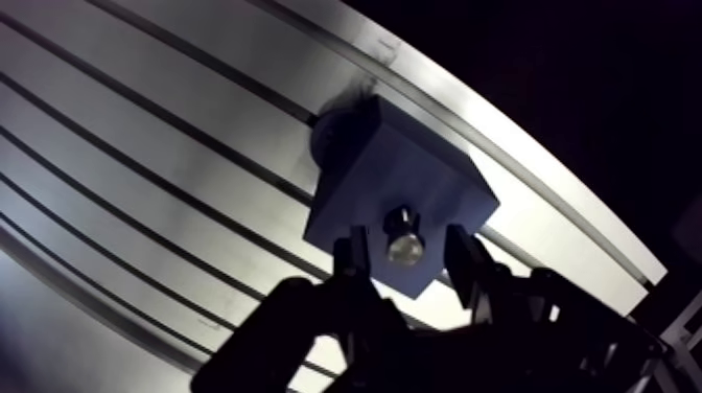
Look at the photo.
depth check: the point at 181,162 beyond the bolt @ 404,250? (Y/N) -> Y
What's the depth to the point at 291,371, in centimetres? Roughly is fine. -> roughly 11 cm
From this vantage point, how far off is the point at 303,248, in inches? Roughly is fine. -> roughly 12 in
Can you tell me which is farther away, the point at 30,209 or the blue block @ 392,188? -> the point at 30,209
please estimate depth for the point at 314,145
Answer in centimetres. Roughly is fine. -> roughly 25 cm
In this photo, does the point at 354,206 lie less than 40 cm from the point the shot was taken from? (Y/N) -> Y
